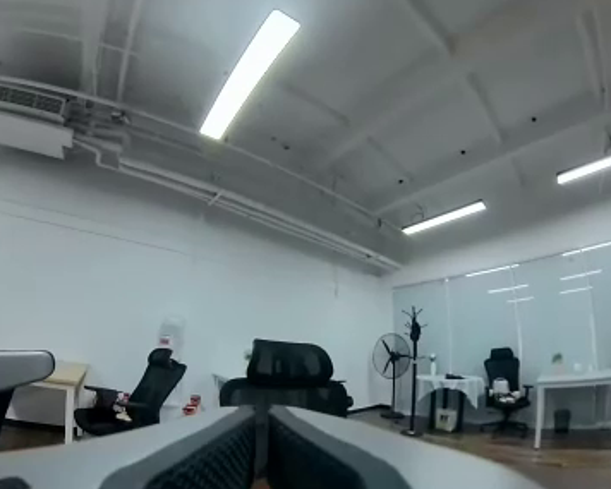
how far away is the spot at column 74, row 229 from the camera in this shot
2.1 m

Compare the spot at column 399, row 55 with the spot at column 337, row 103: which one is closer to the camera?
the spot at column 399, row 55

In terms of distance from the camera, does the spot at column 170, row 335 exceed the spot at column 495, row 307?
no

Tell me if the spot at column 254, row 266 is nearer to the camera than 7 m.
yes

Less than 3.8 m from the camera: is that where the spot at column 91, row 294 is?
yes

